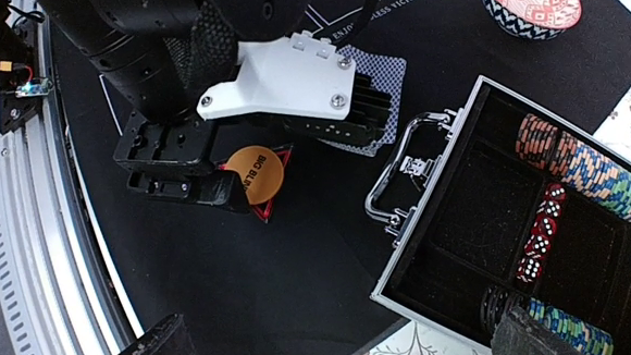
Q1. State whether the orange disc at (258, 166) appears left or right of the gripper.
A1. Should be left.

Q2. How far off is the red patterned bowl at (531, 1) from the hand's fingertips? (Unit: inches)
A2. Distance is 16.4 inches.

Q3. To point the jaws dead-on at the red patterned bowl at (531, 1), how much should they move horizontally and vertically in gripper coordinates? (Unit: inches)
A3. Move 8.8 inches to the right and 3.3 inches up.

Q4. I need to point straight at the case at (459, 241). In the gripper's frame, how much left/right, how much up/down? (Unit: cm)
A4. In the tool frame, pointing the fingers straight at the case at (459, 241) calls for a shift of 9.2 centimetres to the right and 9.3 centimetres down.

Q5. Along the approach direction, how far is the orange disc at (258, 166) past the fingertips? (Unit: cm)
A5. Approximately 19.3 centimetres.

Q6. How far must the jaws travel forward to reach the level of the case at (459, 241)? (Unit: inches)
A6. 6.0 inches along the approach axis.

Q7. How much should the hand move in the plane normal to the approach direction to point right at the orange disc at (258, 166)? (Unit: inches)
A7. To line the gripper up with the orange disc at (258, 166) in its own frame, it should move 2.5 inches to the left and 1.9 inches down.

